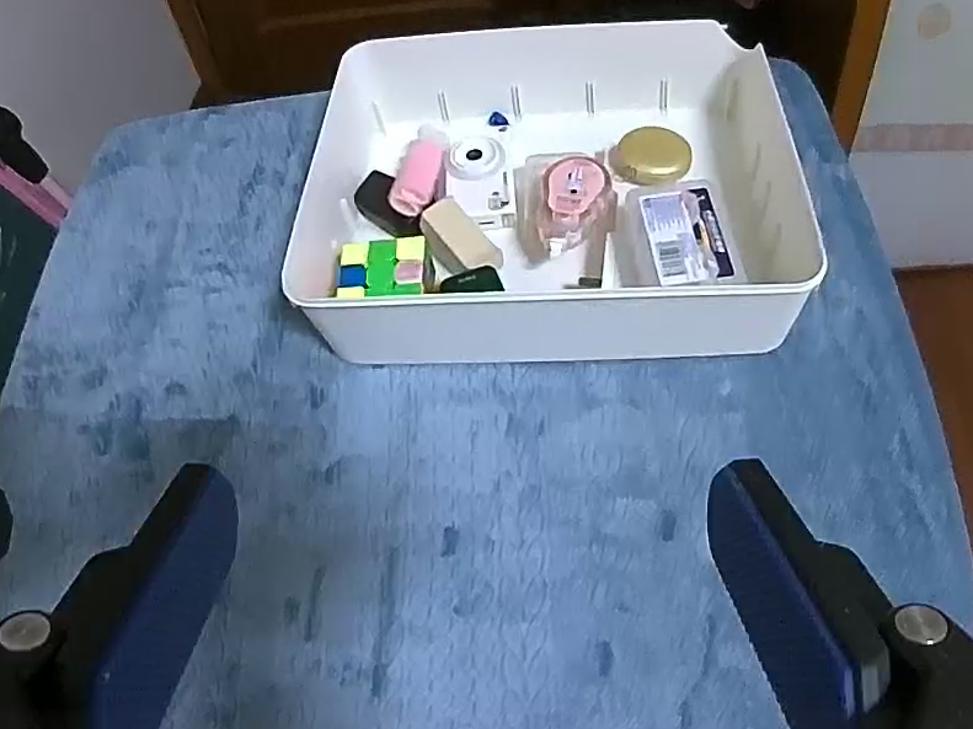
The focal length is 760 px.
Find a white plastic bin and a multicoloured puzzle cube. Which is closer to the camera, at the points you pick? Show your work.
White plastic bin: at (570, 87), depth: about 58.3 cm
Multicoloured puzzle cube: at (372, 264), depth: about 46.9 cm
Depths: 46.9 < 58.3
Closer to the camera: multicoloured puzzle cube
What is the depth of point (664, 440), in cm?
43.0
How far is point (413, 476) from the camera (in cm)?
43.9
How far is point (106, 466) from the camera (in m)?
0.47
